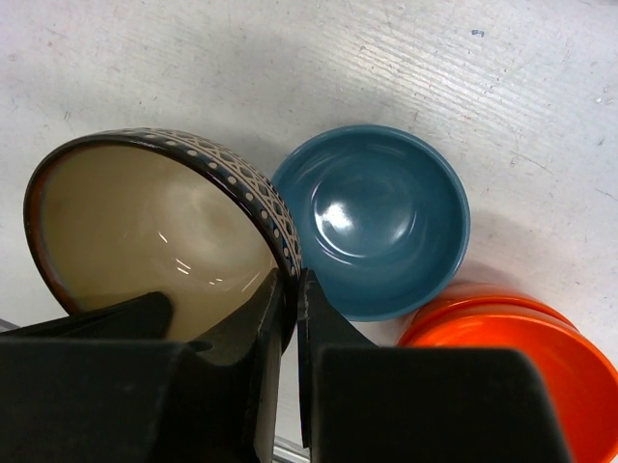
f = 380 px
Operator: At what distance from the camera does the spot at pixel [121, 194] appear, in mm?
Robot: 164 mm or so.
Operator: For the log: distance between the spot at pixel [308, 320] and the spot at pixel [42, 251], in mm?
Robot: approx 128 mm
Operator: Estimate how far from the lens the spot at pixel [18, 147] is. Give it in mm.
Robot: It's about 277 mm away.
Operator: How far into the scene is the spot at pixel [42, 251], counting from the camera, in mm?
Robot: 156 mm from the camera.
Operator: How far does the spot at pixel [67, 96] lie from the point of view of this shot, in mm?
Robot: Looks like 258 mm.
Operator: The spot at pixel [67, 96] to the spot at pixel [46, 42], how far, in mm?
Robot: It comes to 34 mm.
